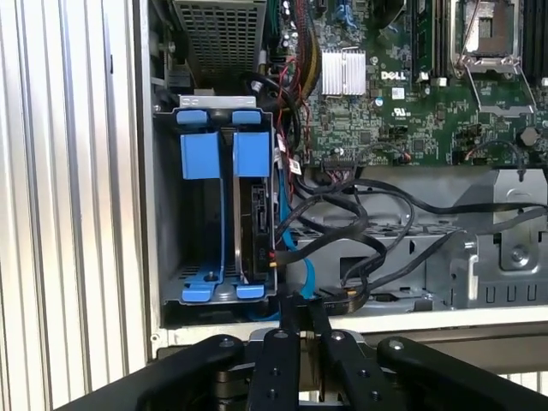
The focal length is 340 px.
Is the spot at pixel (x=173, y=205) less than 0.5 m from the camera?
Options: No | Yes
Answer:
Yes
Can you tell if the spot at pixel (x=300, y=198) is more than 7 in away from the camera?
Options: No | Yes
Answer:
Yes
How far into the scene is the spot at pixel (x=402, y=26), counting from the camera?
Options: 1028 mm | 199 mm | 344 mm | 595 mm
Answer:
344 mm
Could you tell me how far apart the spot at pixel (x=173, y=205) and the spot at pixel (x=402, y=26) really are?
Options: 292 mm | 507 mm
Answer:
292 mm
